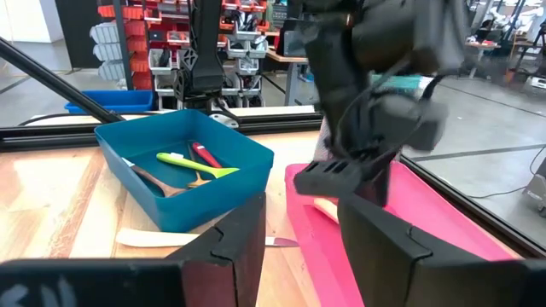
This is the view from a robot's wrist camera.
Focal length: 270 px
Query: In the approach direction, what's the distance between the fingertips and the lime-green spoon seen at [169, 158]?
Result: 34.6 centimetres
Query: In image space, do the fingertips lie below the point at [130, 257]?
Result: No
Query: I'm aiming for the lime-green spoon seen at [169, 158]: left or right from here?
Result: Left
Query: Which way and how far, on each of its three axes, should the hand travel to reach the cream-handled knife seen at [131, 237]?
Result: 18.4 centimetres to the left, 15.7 centimetres down and 17.8 centimetres forward
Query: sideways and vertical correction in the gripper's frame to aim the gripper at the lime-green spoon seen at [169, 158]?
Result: 19.4 centimetres to the left and 11.9 centimetres down
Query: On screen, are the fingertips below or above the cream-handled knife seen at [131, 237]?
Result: Above
